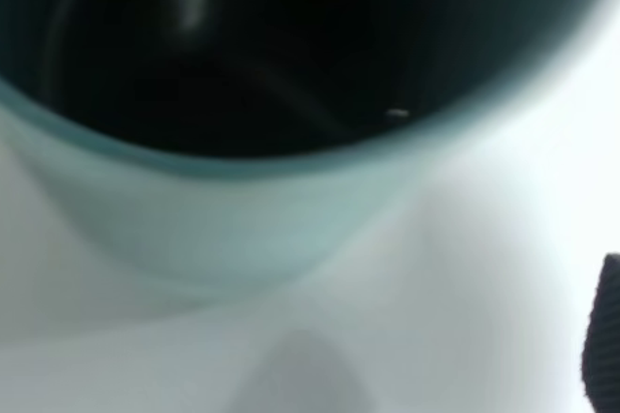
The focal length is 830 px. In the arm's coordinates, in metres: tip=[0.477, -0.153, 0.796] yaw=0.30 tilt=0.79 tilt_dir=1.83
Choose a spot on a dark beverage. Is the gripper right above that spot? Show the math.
Dark beverage: pixel (222, 32)
Spot straight below the gripper: (213, 385)
Offset right in the image ≈ 0.002 m
Offset up in the image ≈ 0.080 m
Image right, in the arm's axes = (cos(yaw), sin(yaw)) = (cos(0.30), sin(0.30)) = (0.955, 0.296)
Image up, in the arm's axes = (-sin(yaw), cos(yaw)) = (-0.296, 0.955)
Move = offset right × image right + offset up × image up = 0.002 × (0.955, 0.296) + 0.080 × (-0.296, 0.955) = (-0.022, 0.077) m
New position = tip + move = (0.477, -0.153) + (-0.022, 0.077) = (0.455, -0.076) m
Length of the move = √((-0.022)² + 0.077²) = 0.080 m
Lined up (within 0.02 m)? 0.080 ≥ 0.02, so no
